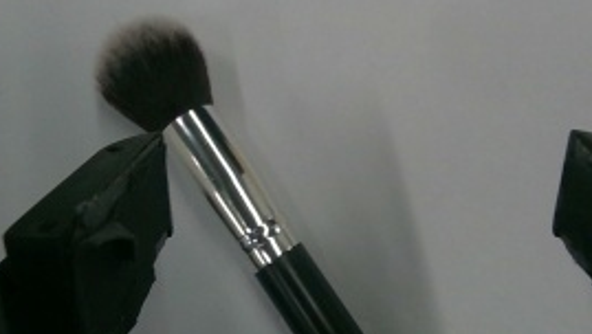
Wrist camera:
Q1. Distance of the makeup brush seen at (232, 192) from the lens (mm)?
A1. around 143 millimeters

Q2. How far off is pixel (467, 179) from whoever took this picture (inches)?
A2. around 6.4 inches

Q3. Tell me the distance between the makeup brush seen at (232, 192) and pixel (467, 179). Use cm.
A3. around 8.0 centimeters

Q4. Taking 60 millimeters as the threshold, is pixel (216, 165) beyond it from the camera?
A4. yes

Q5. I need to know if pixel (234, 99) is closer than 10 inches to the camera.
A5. yes

